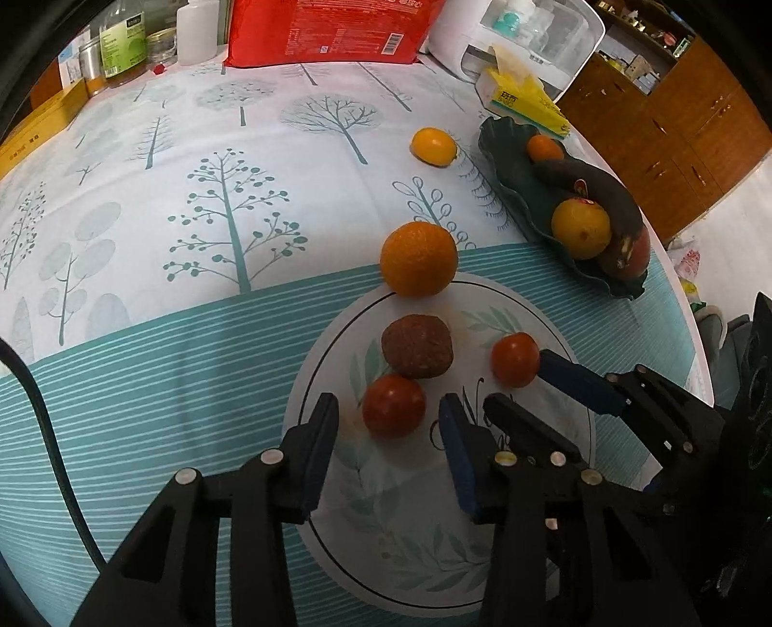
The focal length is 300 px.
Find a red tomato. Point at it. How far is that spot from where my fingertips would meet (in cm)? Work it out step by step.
Where the fingertips would meet: at (383, 404), depth ≈ 13.1 cm
Red tomato: at (395, 401), depth ≈ 11.5 cm
Forward = object depth - fingertip depth = 11.5 - 13.1 = -1.6 cm
Right of the fingertips ≈ 0.5 cm
Down from the fingertips ≈ -0.6 cm
Distance = sqrt(forward^2 + right^2 + down^2) = sqrt((-1.6)^2 + 0.5^2 + (-0.6)^2) = 1.8 cm
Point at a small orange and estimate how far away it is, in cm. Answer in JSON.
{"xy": [419, 255], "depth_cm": 13.1}
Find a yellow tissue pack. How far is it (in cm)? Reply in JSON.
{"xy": [510, 90], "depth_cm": 27.6}
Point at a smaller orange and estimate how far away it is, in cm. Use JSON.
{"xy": [540, 146], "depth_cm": 24.6}
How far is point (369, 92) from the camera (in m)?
0.248
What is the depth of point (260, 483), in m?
0.063
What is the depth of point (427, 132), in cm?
19.4
